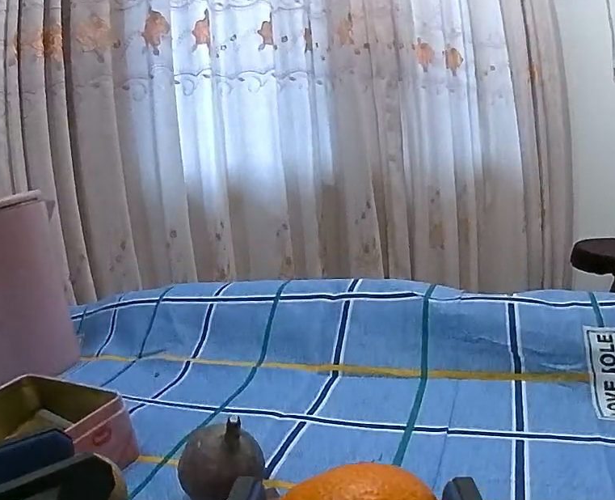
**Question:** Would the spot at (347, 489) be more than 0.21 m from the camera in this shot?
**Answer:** no

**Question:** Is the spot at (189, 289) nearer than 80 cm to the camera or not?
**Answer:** yes

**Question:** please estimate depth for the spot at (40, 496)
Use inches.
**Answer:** Measured from the camera, the spot at (40, 496) is 4.6 in away.

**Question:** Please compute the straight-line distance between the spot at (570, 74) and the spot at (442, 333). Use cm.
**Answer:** The segment joining the spot at (570, 74) and the spot at (442, 333) has a length of 239.5 cm.

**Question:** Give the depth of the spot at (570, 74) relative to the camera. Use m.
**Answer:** Seen from the camera, the spot at (570, 74) lies at a depth of 2.199 m.

